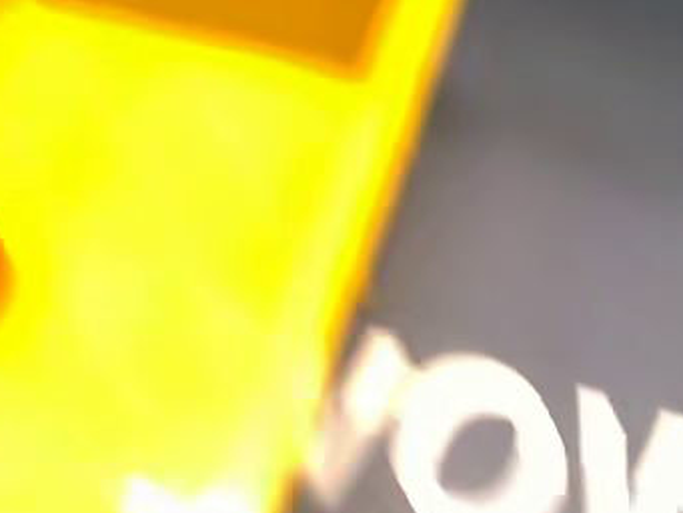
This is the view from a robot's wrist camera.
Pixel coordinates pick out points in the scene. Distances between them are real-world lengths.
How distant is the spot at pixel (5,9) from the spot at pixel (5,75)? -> 1.7 cm
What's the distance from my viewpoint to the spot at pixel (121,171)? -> 18.2 cm
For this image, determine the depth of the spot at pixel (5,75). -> 19.3 cm
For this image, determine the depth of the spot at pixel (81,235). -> 17.6 cm
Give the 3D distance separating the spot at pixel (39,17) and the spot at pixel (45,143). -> 3.7 cm
